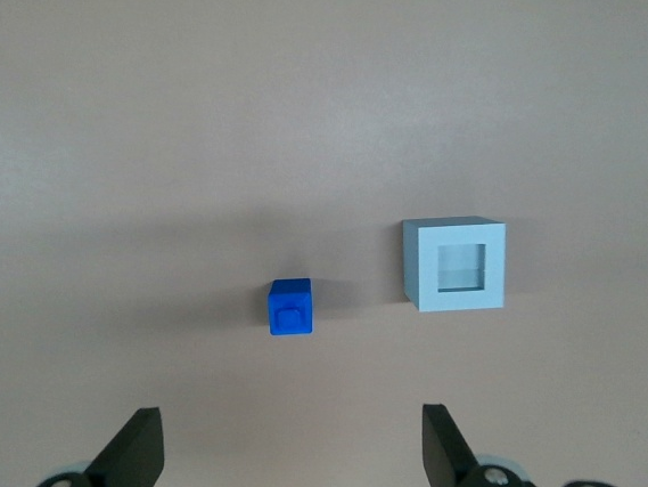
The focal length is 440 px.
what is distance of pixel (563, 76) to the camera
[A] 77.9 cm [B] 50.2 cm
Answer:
[B]
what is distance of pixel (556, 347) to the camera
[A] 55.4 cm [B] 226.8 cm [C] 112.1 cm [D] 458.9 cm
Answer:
[A]
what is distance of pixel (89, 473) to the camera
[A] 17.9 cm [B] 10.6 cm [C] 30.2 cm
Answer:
[B]
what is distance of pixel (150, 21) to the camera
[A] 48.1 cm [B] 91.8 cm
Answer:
[A]
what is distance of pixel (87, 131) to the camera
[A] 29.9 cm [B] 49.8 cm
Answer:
[B]
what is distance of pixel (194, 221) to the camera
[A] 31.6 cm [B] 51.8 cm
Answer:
[B]
